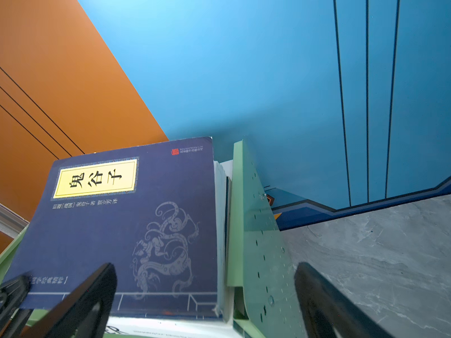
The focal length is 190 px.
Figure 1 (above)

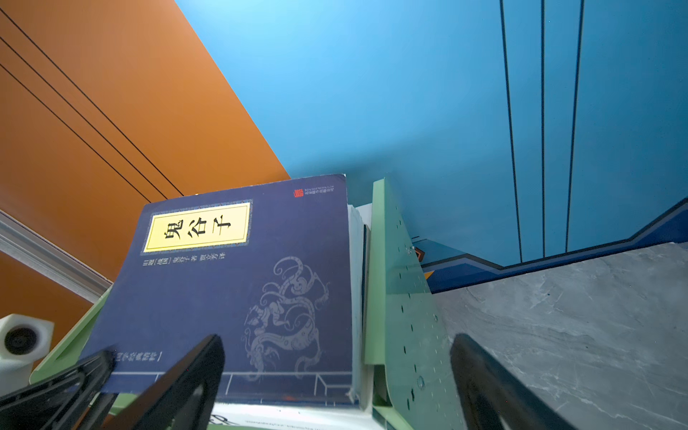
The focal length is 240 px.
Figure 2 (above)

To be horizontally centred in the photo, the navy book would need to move right.
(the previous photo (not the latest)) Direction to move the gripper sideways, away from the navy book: right.
